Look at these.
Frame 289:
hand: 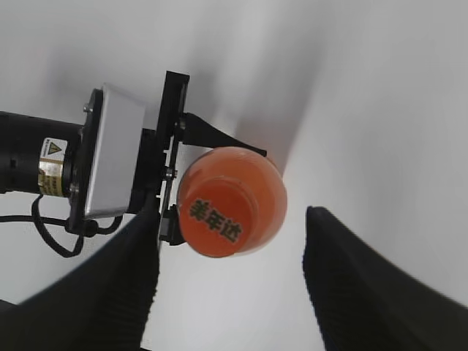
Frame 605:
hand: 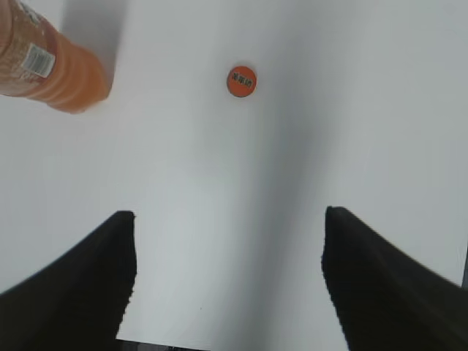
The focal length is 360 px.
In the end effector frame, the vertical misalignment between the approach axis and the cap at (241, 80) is 0.1 cm up.
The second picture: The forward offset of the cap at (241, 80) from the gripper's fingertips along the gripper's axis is 25.1 cm.
